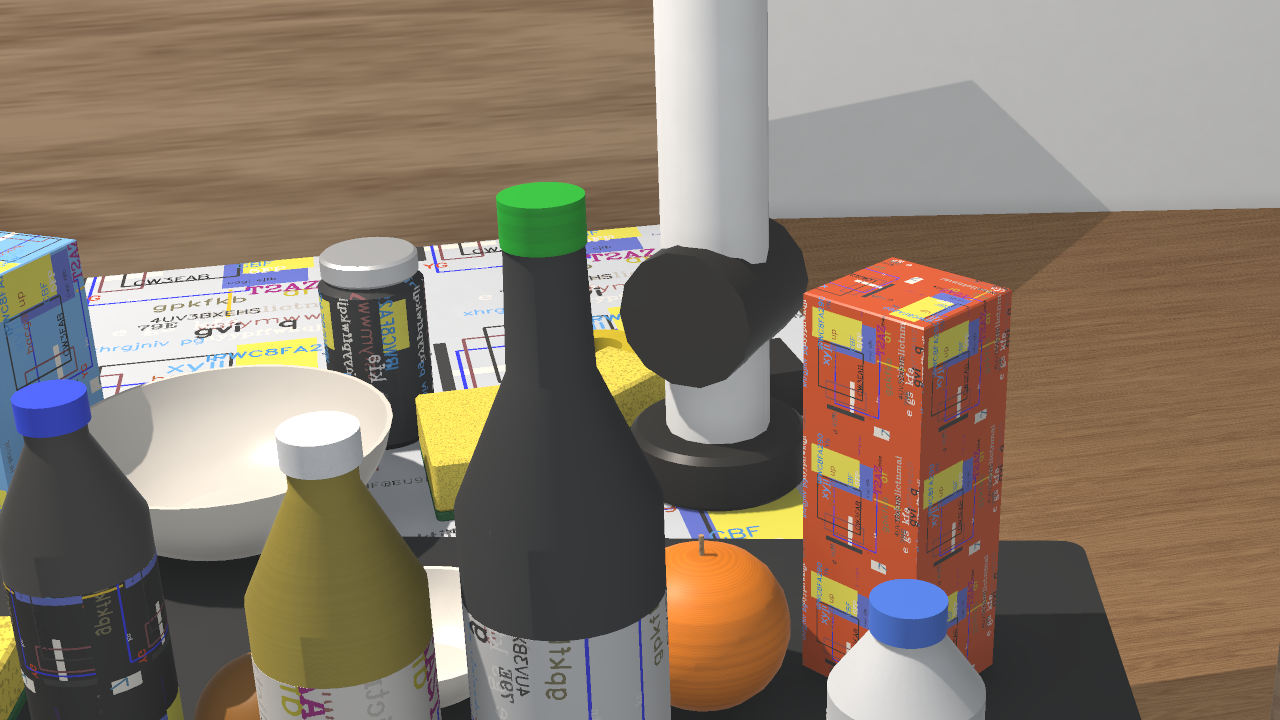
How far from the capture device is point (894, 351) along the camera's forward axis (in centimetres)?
74.0

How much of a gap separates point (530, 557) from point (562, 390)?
5.8 cm

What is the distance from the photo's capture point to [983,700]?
0.655 metres

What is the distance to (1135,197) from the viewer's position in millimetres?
4381

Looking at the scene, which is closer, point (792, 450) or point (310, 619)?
point (310, 619)

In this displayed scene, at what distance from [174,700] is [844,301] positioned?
13.66 inches

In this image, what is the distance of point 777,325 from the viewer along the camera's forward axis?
3.260ft

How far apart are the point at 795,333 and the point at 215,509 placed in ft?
1.646

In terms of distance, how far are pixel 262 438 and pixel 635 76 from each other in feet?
1.748

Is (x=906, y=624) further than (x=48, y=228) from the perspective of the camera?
No

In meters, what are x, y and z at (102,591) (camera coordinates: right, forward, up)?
(-0.224, 0.709, -0.096)

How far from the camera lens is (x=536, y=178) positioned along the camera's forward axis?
146.5cm

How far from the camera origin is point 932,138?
4.340 meters

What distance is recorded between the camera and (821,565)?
814mm

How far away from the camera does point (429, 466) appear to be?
1.010m

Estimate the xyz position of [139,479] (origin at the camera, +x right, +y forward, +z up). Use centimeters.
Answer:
(-30.2, 102.8, -7.2)

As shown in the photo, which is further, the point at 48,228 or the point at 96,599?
the point at 48,228

